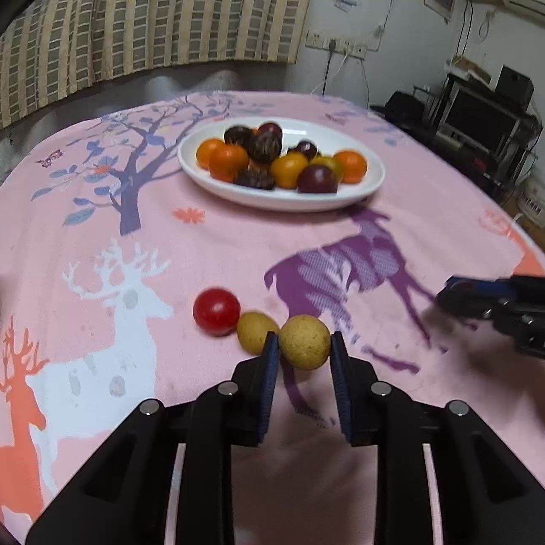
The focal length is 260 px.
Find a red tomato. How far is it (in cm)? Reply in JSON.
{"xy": [217, 311], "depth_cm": 14.6}
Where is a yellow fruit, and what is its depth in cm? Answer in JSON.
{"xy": [305, 348], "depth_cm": 11.0}
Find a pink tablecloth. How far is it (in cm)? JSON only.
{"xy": [412, 235], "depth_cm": 26.2}
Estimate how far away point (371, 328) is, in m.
0.183
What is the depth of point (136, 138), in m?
0.322
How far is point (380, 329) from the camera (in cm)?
18.4
